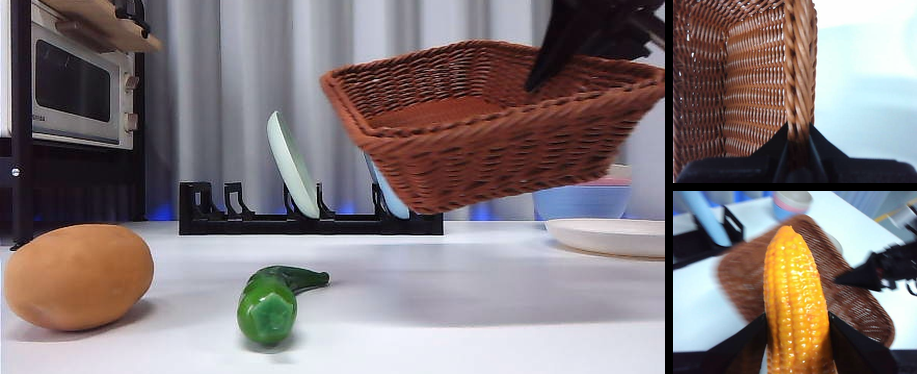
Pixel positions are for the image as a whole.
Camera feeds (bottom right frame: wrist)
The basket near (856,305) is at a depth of 14 inches.
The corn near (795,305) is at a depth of 4 inches.
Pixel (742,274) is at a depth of 13 inches.
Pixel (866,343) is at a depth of 3 inches.
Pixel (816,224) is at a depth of 13 inches.
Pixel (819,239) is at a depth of 14 inches.
